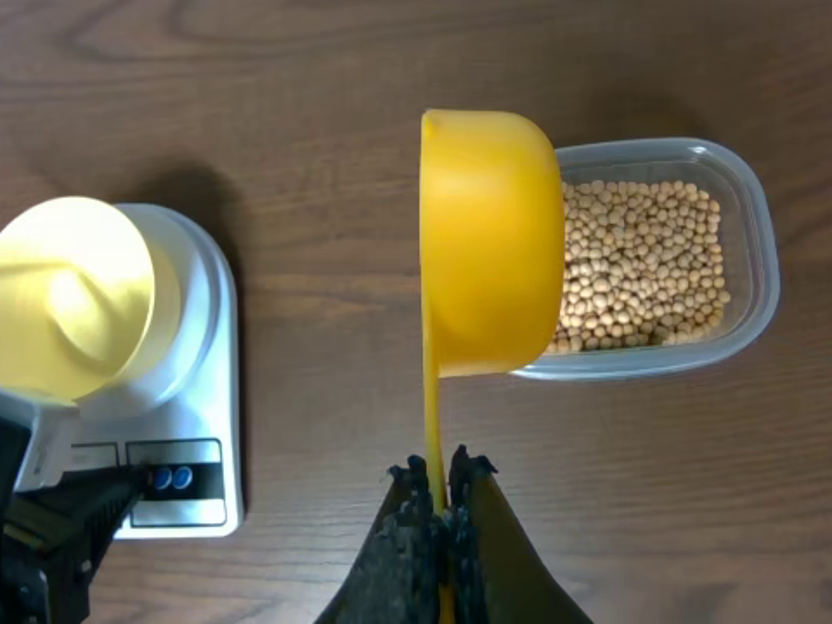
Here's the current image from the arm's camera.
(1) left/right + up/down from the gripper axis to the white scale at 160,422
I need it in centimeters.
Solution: In the gripper frame, pointing the fingers straight at the white scale at 160,422 calls for a shift of 17.2 centimeters to the left and 14.4 centimeters down.
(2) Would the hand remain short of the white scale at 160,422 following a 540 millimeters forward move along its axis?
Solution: no
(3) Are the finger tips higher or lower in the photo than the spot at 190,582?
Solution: In the photo, the finger tips appear higher than the spot at 190,582.
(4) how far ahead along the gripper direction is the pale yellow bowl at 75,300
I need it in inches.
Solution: 10.1 inches more.
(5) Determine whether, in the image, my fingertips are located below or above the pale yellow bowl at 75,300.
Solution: The fingertips appear below the pale yellow bowl at 75,300 in the image.
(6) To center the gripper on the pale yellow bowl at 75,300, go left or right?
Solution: left
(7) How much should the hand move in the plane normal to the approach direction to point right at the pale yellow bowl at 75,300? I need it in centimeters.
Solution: Shift 22.8 centimeters to the left and 7.3 centimeters down.
